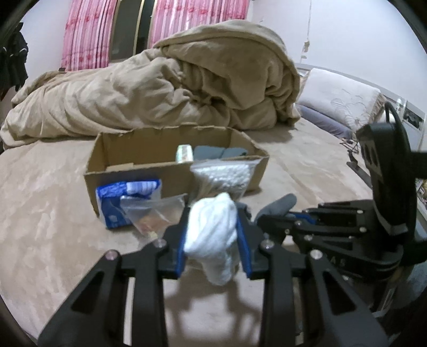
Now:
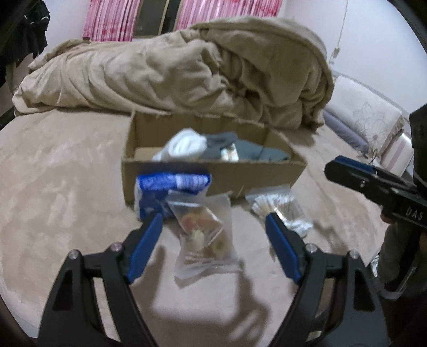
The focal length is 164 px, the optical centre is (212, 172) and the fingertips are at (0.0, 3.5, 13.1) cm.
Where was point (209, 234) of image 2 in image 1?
[160, 234]
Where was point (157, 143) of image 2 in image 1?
[124, 160]
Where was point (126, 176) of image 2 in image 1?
[89, 189]
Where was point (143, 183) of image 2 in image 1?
[100, 192]
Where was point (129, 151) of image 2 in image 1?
[93, 167]
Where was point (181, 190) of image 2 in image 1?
[132, 195]
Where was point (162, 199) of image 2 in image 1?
[119, 206]
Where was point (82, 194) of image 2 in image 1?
[61, 211]
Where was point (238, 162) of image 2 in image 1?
[184, 163]
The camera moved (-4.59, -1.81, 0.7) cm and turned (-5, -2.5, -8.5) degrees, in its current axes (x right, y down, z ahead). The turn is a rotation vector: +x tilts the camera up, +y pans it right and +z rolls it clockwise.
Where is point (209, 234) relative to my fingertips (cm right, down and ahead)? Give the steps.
Match in image 1: (160, 234)
Lens distortion: too large to triangulate
Estimated depth ≈ 13.7 cm
Right of the camera ≈ -0.3 cm
Down from the camera ≈ 5.4 cm
From the fingertips = (right, down, depth) - fingertips = (-0.3, 5.4, 13.7) - (0.0, 3.5, 13.1) = (-0.3, 1.9, 0.6) cm
Would the fingertips close on that exact spot? no
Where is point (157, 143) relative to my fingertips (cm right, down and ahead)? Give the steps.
Match in image 1: (124, 160)
Lens distortion: too large to triangulate
Estimated depth ≈ 25.1 cm
Right of the camera ≈ -8.9 cm
Down from the camera ≈ -4.8 cm
From the fingertips = (right, down, depth) - fingertips = (-8.9, -4.8, 25.1) - (0.0, 3.5, 13.1) = (-8.9, -8.3, 12.0) cm
Would the fingertips close on that exact spot? no
